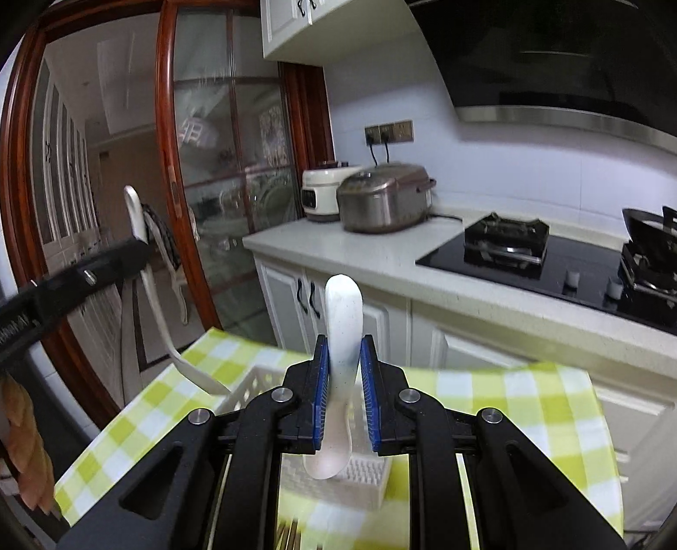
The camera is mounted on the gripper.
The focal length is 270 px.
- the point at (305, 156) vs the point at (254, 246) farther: the point at (305, 156)
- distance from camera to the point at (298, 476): 197 mm
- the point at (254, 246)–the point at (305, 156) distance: 624 mm
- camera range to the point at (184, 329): 2013 mm
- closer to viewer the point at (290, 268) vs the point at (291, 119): the point at (290, 268)
